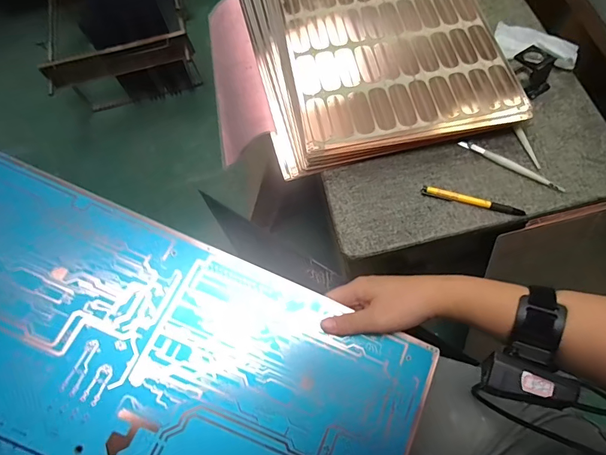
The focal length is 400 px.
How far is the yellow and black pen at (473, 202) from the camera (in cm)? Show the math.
Edges: (421, 189), (525, 214)
Physical size parallel to the image plane ≈ 14.1 cm
Apparent size = √((525 − 421)² + (214 − 189)²) = 107 px
Distance = focal length × physical size ÷ apparent size = 400 × 14.1 ÷ 107 = 52.7 cm
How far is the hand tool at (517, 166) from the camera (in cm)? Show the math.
Edges: (460, 142), (564, 190)
Physical size parallel to the image plane ≈ 15.7 cm
Apparent size = √((564 − 460)² + (190 − 142)²) = 115 px
Distance = focal length × physical size ÷ apparent size = 400 × 15.7 ÷ 115 = 54.6 cm
